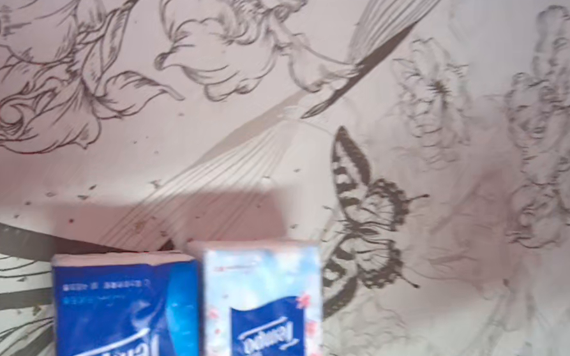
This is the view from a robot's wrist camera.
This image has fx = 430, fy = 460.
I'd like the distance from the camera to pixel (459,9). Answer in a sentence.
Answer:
Pixel (459,9) is at a depth of 25.7 centimeters.
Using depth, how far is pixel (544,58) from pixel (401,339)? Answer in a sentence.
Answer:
A straight line from pixel (544,58) to pixel (401,339) would be 17.6 centimeters long.
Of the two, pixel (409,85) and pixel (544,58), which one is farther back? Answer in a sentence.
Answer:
For pixel (409,85) versus pixel (544,58), the deeper object is pixel (544,58).
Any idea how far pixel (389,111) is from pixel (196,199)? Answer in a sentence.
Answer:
From pixel (389,111) to pixel (196,199) it is 10.8 centimeters.
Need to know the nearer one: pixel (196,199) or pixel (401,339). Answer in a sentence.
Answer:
Of pixel (196,199) and pixel (401,339), the camera is closer to pixel (196,199).
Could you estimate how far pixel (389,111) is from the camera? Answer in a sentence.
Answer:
The image puts pixel (389,111) at a depth of 23.0 centimeters.
